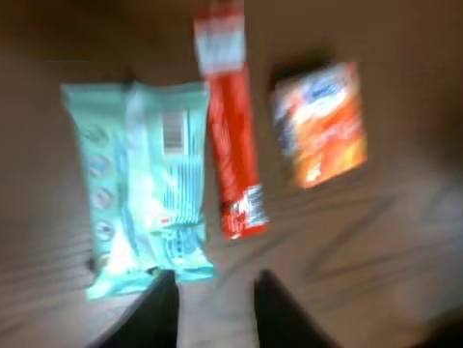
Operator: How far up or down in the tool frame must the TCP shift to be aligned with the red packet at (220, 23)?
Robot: You'd move 7.0 centimeters up.
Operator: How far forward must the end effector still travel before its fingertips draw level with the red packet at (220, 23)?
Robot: Still 15.8 centimeters.
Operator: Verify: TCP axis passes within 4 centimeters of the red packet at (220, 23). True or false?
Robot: False.
